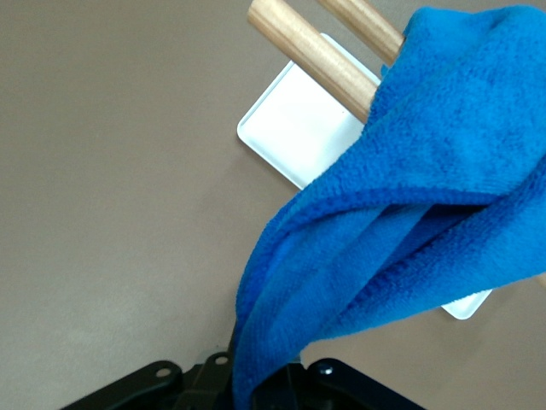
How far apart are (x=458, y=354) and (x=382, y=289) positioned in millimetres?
217

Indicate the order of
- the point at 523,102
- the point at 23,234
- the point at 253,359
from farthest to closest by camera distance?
the point at 23,234 → the point at 523,102 → the point at 253,359

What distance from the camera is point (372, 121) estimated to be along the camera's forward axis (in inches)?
4.82

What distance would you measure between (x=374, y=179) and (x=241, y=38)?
0.206 m

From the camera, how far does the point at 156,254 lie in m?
0.263

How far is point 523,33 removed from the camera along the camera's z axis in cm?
12.9

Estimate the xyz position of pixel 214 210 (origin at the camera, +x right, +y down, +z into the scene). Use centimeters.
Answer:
(-4.9, 0.1, 26.4)

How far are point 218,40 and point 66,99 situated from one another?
130mm

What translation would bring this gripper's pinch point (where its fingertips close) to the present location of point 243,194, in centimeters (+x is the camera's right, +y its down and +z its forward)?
(-1.5, -7.4, 10.0)

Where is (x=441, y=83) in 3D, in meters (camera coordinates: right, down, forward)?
(0.059, -0.045, 0.117)

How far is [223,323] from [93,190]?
0.485ft

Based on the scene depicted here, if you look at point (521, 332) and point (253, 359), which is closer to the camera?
point (253, 359)

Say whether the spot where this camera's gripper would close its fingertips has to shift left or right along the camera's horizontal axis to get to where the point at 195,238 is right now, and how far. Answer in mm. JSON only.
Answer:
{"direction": "left", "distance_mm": 53}

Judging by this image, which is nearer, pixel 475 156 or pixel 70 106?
pixel 475 156

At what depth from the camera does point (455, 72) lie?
0.118 metres

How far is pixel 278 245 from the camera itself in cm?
12.3

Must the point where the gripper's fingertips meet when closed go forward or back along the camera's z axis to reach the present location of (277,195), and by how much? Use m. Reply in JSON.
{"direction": "forward", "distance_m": 0.100}

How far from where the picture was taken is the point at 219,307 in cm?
26.4

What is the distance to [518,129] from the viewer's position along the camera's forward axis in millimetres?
120

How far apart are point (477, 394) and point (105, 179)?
34.8 cm

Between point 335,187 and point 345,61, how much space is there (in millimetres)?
53

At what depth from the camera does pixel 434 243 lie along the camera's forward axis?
11.3cm

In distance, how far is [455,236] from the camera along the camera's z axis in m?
0.112

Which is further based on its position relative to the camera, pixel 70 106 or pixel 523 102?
pixel 70 106

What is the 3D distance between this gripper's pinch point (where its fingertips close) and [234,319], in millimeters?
106

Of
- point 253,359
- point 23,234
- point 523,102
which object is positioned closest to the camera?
point 253,359

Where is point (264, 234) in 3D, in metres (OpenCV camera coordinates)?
(-0.004, 0.010, 0.127)
